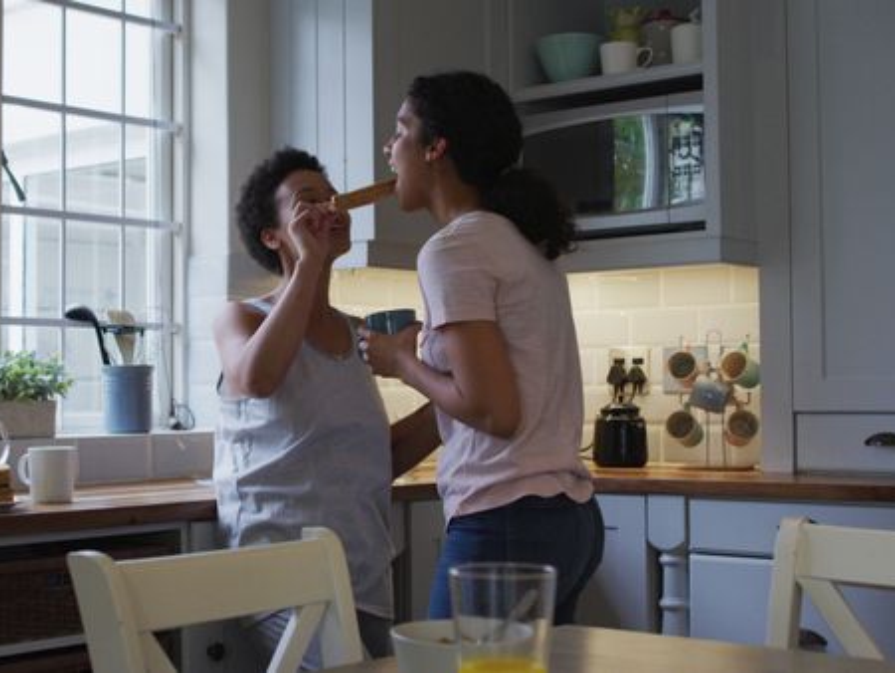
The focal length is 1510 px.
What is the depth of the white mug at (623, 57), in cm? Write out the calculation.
Edges: (599, 59), (652, 53)
Physical size: about 14.3 cm
Size in the image = sqrt((652 - 599)^2 + (59 - 53)^2) = 53 px
Distance from the camera = focal length * physical size / size in the image = 1510 * 14.3 / 53 = 407.4 cm
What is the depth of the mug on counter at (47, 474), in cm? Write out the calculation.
Edges: (17, 470), (77, 470)
Physical size: about 11.5 cm
Size in the image = 77 - 17 = 60 px
Distance from the camera = focal length * physical size / size in the image = 1510 * 11.5 / 60 = 289.4 cm
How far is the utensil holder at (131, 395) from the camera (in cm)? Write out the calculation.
Edges: (127, 364), (127, 434)
Physical size: about 16.7 cm
Size in the image = 434 - 364 = 70 px
Distance from the camera = focal length * physical size / size in the image = 1510 * 16.7 / 70 = 360.2 cm
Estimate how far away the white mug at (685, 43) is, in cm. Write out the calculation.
Edges: (686, 22), (686, 64)
Physical size: about 10.9 cm
Size in the image = 64 - 22 = 42 px
Distance from the camera = focal length * physical size / size in the image = 1510 * 10.9 / 42 = 391.9 cm
